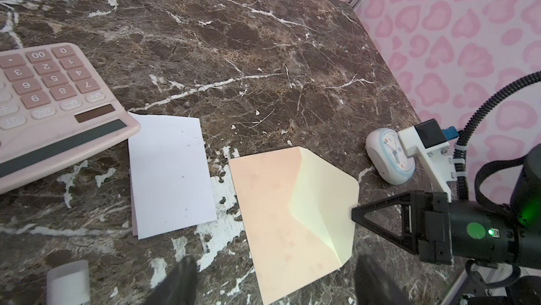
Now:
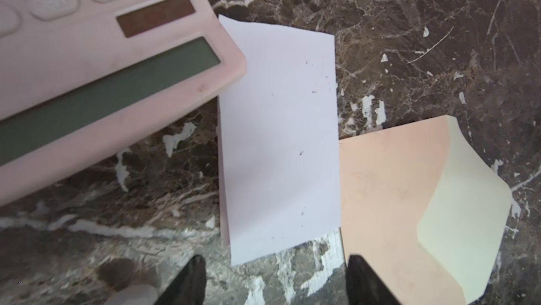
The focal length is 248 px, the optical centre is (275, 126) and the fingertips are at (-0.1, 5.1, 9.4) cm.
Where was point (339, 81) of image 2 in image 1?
[206, 140]
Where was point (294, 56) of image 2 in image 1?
[174, 128]
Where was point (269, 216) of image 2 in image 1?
[163, 210]
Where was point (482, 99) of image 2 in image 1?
[304, 143]
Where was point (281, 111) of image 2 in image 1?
[168, 155]
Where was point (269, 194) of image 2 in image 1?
[163, 199]
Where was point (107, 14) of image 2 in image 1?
[69, 115]
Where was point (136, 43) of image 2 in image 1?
[84, 124]
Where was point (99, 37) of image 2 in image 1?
[65, 124]
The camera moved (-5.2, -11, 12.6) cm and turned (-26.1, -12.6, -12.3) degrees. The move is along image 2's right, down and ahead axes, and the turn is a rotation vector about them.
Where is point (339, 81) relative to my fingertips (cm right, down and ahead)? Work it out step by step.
Match in image 1: (206, 140)
Lens distortion: small
With the camera's turn undone = (206, 140) rotated by (26.1, 12.6, 12.3) degrees = (270, 13)
Disparity in x = 270 − 339 = -69 px
Pixels from centre = 270 − 275 = -5 px
Depth = (focal length × move right − pixels from centre × move ahead) ÷ disparity = (248 × (-5.2) − (-5) × 12.6) ÷ (-69) = (-1289.6 − (-63)) ÷ (-69) = -1226.6 ÷ (-69) = 17.8 cm
Right of the camera ≈ 4.6 cm
Down from the camera ≈ -3.0 cm
From the fingertips = (right, down, depth) − fingertips = (4.6, -3.0, 17.8) − (-0.1, 5.1, 9.4) = (4.7, -8.1, 8.4) cm
Is that point where the fingertips would close? no
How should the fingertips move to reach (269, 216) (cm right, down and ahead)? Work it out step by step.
Match in image 1: (163, 210)
Lens distortion: small
With the camera's turn undone = (163, 210) rotated by (26.1, 12.6, 12.3) degrees = (224, 75)
Disparity in y = 75 − 216 = -141 px
Pixels from centre = 75 − 126 = -51 px
Depth = (focal length × move down − pixels from centre × move ahead) ÷ disparity = (248 × (-11) − (-51) × 12.6) ÷ (-141) = (-2728 − (-642.6)) ÷ (-141) = -2085.4 ÷ (-141) = 14.8 cm
Right of the camera ≈ -0.3 cm
Down from the camera ≈ 5.0 cm
From the fingertips = (right, down, depth) − fingertips = (-0.3, 5.0, 14.8) − (-0.1, 5.1, 9.4) = (-0.2, -0.1, 5.4) cm
Is that point where the fingertips would close? no
